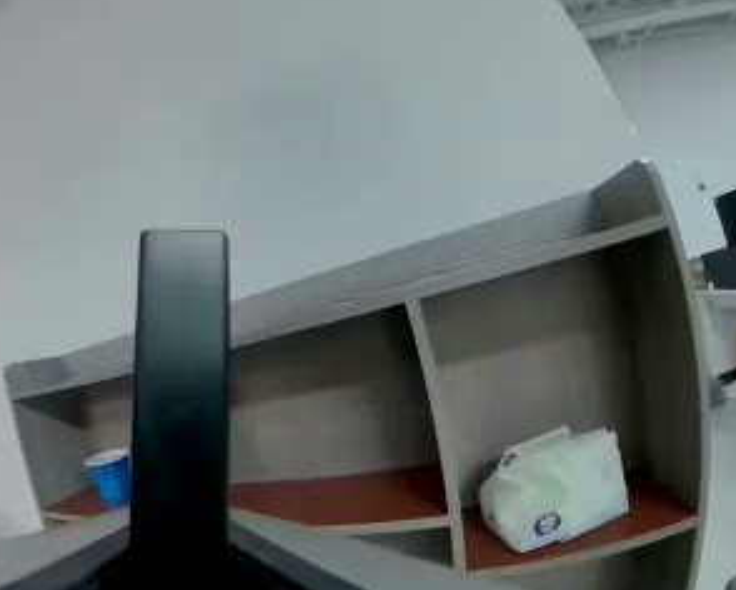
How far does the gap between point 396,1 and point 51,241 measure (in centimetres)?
72.8

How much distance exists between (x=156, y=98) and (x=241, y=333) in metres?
0.460

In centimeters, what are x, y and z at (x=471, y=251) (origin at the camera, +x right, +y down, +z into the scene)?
(12.2, -5.1, 47.6)

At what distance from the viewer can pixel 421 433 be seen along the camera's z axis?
487mm

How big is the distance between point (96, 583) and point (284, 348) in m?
0.469

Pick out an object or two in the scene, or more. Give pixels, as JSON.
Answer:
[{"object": "white bag", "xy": [554, 481]}]

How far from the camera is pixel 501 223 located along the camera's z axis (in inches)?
18.73

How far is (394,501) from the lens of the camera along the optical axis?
0.397 m

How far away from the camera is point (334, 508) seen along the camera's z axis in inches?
15.67

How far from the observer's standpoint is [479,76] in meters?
0.490

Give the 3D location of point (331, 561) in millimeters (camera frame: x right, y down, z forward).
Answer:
(-3, 50, 64)

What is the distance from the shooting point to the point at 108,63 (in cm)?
55.0

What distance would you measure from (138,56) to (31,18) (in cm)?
49.0

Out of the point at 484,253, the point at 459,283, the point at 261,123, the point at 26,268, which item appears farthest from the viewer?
the point at 26,268

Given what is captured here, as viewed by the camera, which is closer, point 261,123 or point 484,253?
point 484,253

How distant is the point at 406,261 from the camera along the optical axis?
485mm

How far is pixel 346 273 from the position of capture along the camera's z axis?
0.489 meters

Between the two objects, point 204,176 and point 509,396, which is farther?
point 204,176
